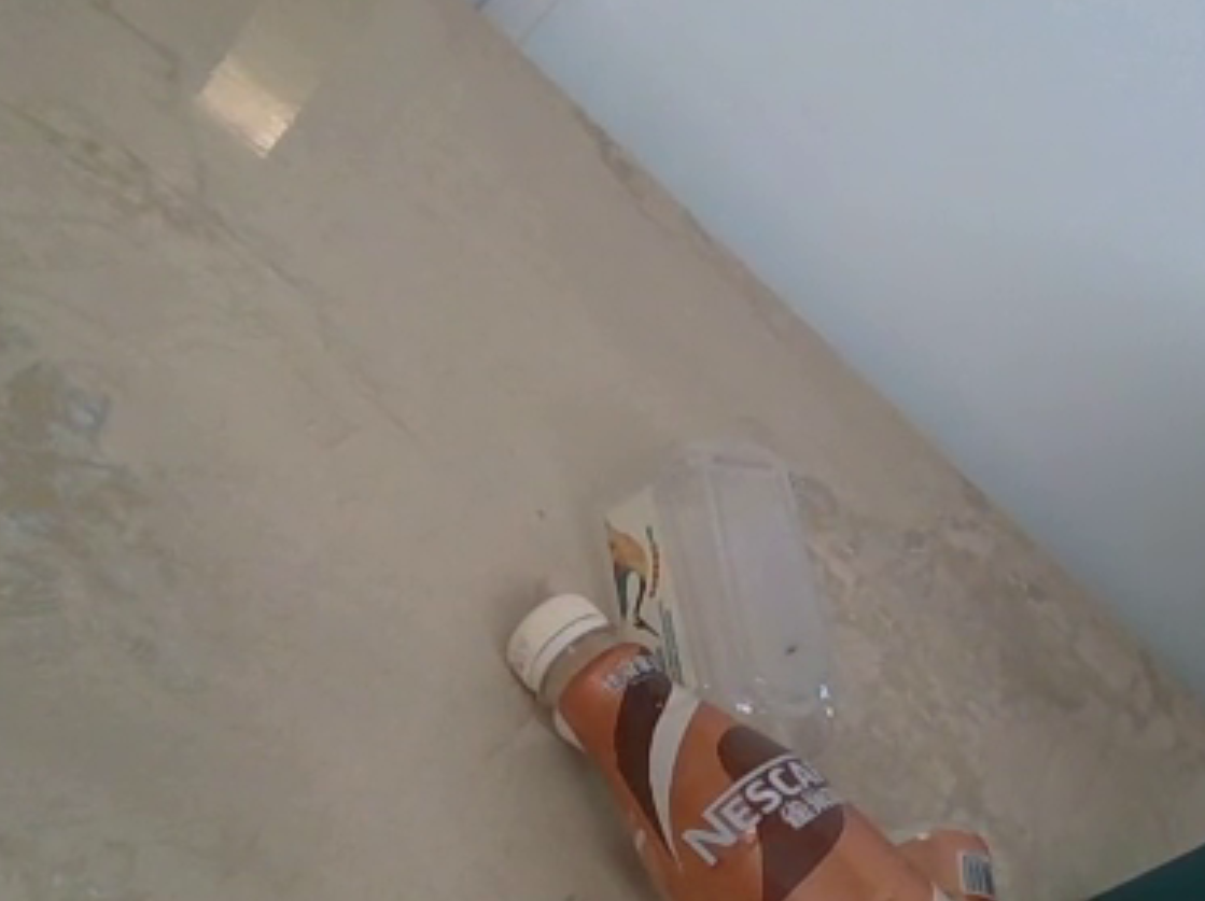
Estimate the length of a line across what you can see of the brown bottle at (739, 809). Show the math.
True size ≈ 5.3 cm
Endpoints: (659, 891), (793, 756)
Apparent size = sqrt((793 - 659)^2 + (891 - 756)^2) = 190 px
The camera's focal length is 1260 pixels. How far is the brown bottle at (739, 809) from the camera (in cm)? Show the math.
Distance = focal length * true size / apparent size = 1260 * 5.3 / 190 = 35.1 cm
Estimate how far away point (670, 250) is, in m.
0.610
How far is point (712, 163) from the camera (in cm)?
65.2
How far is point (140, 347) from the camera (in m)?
0.363
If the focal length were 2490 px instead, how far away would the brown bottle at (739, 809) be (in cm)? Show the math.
Distance = focal length * true size / apparent size = 2490 * 5.3 / 190 = 69.5 cm
